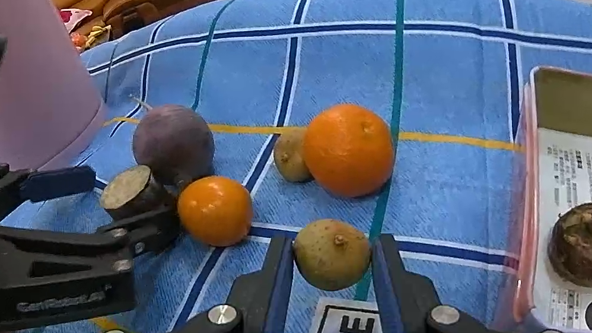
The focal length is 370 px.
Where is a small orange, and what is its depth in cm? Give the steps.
Pixel: (214, 210)
Edges: (215, 175), (215, 247)
Size in pixels = 247 - 175 = 72 px
Actual size ≈ 3.6 cm
Depth = focal length * actual size / size in pixels = 370 * 3.6 / 72 = 18.5 cm
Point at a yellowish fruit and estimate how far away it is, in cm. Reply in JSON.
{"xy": [333, 253], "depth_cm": 11.5}
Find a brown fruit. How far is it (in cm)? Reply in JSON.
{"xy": [291, 154], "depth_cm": 19.9}
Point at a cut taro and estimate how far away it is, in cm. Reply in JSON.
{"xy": [134, 188], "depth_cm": 17.4}
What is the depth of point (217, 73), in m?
0.28
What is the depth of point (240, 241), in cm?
18.3
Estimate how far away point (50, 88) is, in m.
0.24
